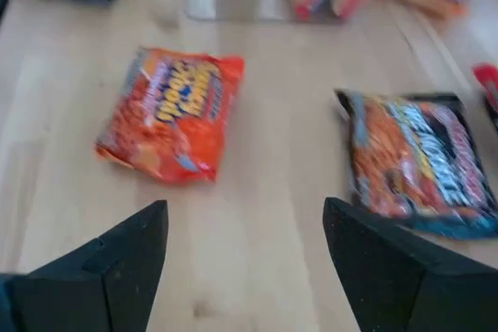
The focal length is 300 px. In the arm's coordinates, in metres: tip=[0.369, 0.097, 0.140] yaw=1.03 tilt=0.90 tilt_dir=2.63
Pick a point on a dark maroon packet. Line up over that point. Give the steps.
Dark maroon packet: at (423, 166)
Where the gripper would land: (233, 284)
Error right in the picture ≈ 0.158 m
Error up in the picture ≈ 0.085 m
Picture right, in the arm's axes = (cos(yaw), sin(yaw)) = (cos(1.03), sin(1.03)) = (0.515, 0.857)
Picture up, in the arm's axes = (-sin(yaw), cos(yaw)) = (-0.857, 0.515)
Move = error right * picture right + error up * picture up = 0.158 * (0.515, 0.857) + 0.085 * (-0.857, 0.515) = (0.009, 0.179) m
Target = tip + move = (0.369, 0.097) + (0.009, 0.179) = (0.378, 0.276) m
Length of the move = sqrt(0.009^2 + 0.179^2) = 0.179 m
Already lined up (within 0.02 m)? 0.179 >= 0.02, so no
